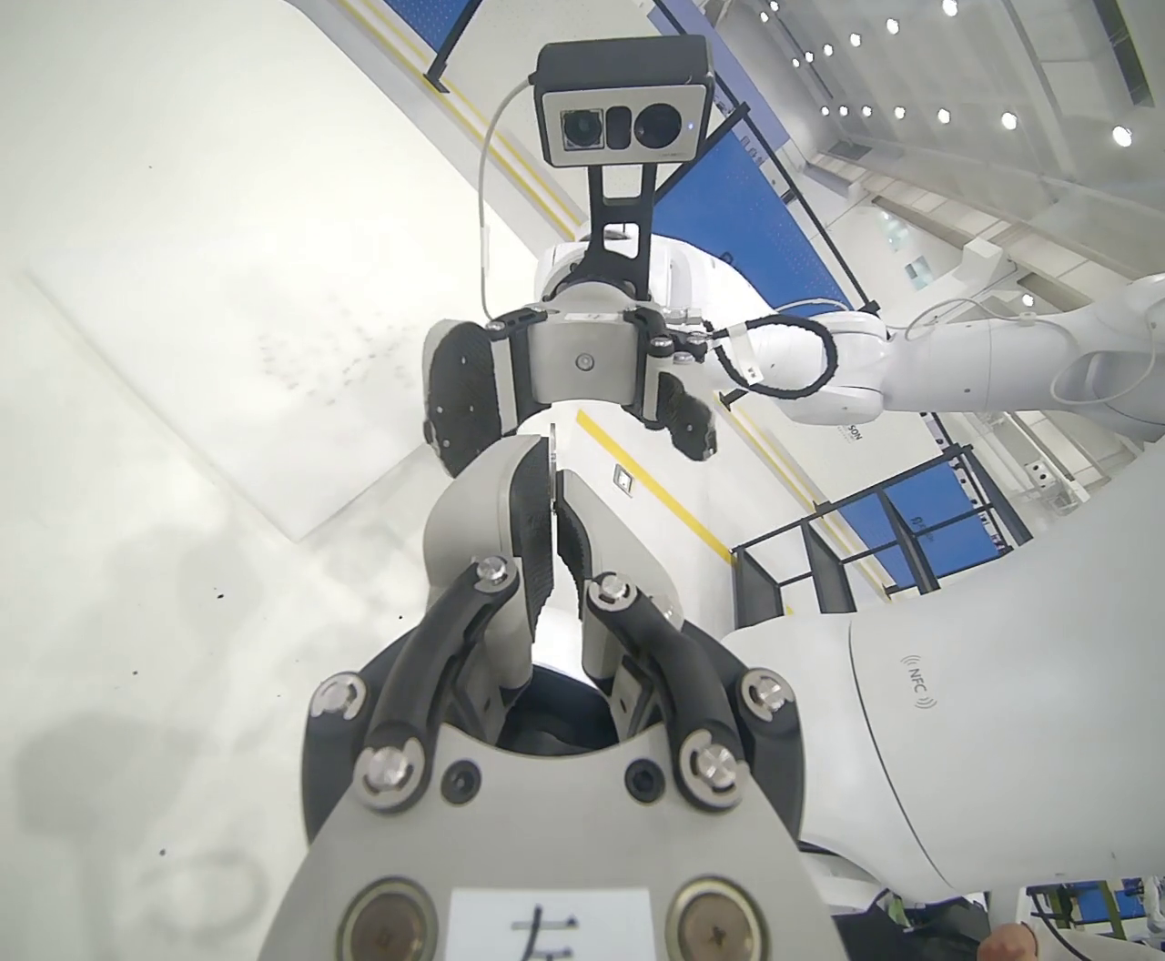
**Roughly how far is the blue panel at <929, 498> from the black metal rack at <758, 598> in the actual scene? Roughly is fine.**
approx. 1818 mm

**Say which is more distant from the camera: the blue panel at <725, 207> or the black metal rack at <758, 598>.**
the blue panel

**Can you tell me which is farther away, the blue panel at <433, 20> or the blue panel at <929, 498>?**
the blue panel at <929, 498>

